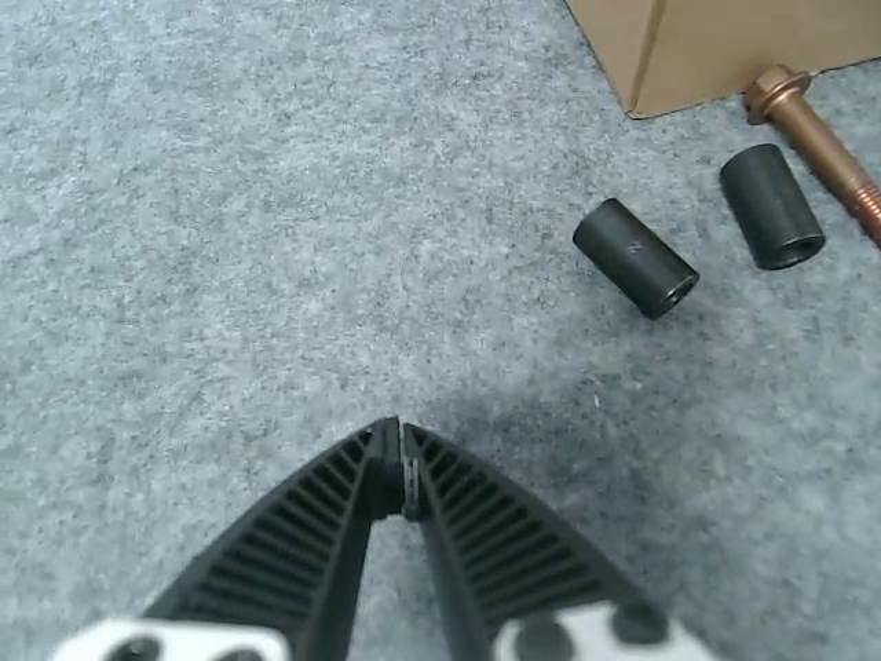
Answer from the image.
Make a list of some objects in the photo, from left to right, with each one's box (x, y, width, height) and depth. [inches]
brown cardboard box: [569, 0, 312, 117]; 7.4 in
black cylinder: [573, 198, 126, 121]; 6.9 in
black cylinder: [720, 145, 106, 125]; 6.9 in
copper-colored bolt: [745, 65, 136, 183]; 7.8 in

